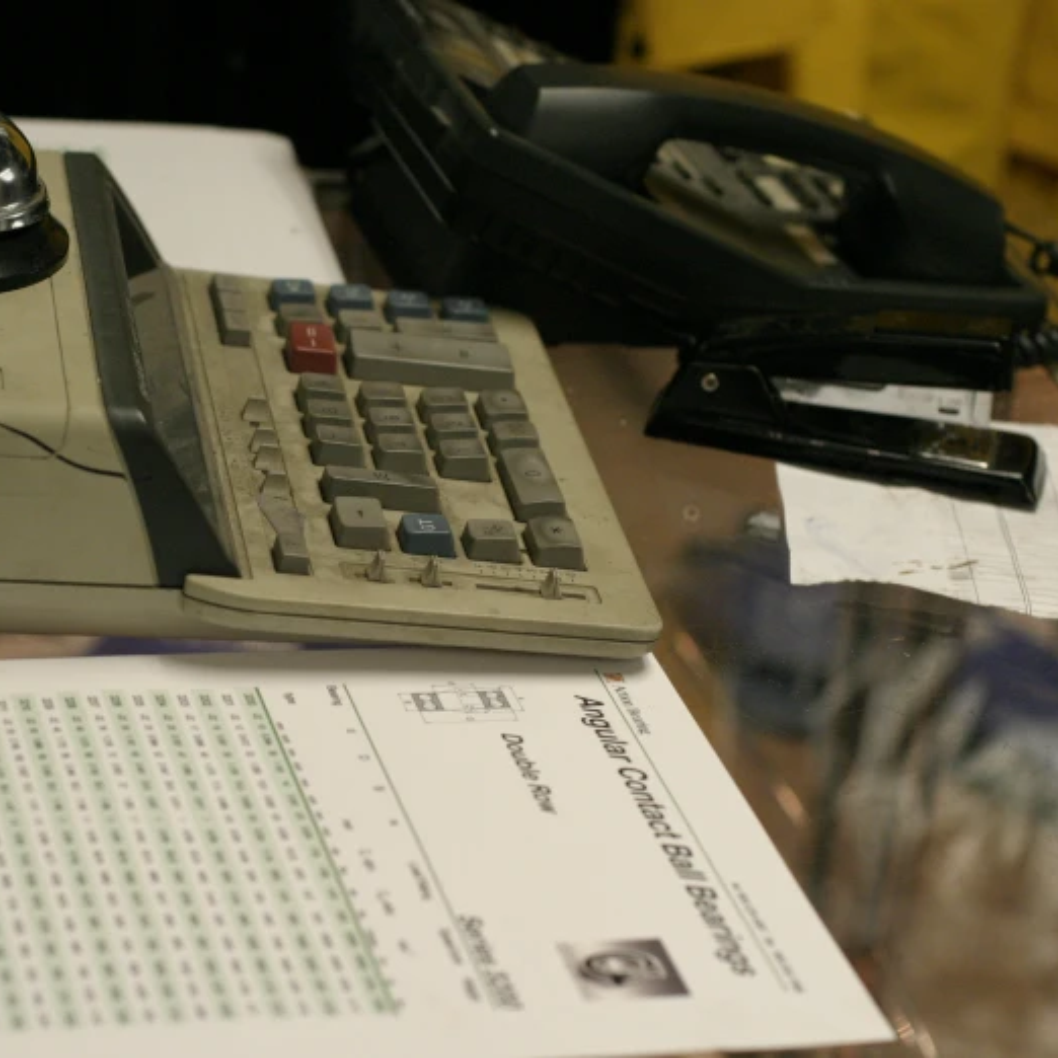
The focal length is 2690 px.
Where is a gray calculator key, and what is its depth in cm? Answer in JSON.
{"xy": [428, 359], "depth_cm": 83.1}
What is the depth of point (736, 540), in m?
0.827
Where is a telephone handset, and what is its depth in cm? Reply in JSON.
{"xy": [736, 116], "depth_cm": 90.3}
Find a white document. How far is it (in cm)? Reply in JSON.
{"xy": [256, 862], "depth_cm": 66.0}
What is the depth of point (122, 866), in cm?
65.2
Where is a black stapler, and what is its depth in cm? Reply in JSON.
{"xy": [852, 438], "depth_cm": 86.8}
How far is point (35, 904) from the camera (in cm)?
64.0
